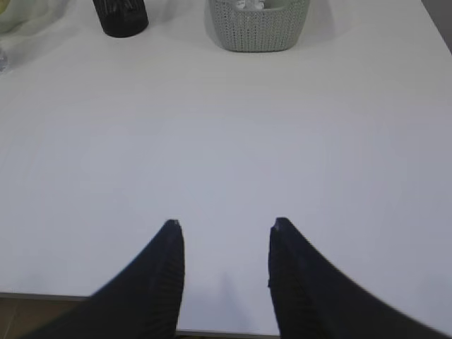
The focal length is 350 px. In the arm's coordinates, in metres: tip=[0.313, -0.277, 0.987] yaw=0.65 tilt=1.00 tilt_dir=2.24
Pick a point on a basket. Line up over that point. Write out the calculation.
Basket: at (258, 28)
Going straight down, the gripper lands at: (230, 322)
Error right in the picture ≈ 0.050 m
Error up in the picture ≈ 0.379 m
Picture right, in the arm's axes = (cos(yaw), sin(yaw)) = (cos(0.65), sin(0.65)) = (0.796, 0.605)
Picture up, in the arm's axes = (-sin(yaw), cos(yaw)) = (-0.605, 0.796)
Move = error right × picture right + error up × picture up = 0.050 × (0.796, 0.605) + 0.379 × (-0.605, 0.796) = (-0.189, 0.332) m
New position = tip + move = (0.313, -0.277) + (-0.189, 0.332) = (0.124, 0.055) m
Length of the move = √((-0.189)² + 0.332²) = 0.382 m
Lined up before the move (within 0.02 m)? 0.382 ≥ 0.02, so no
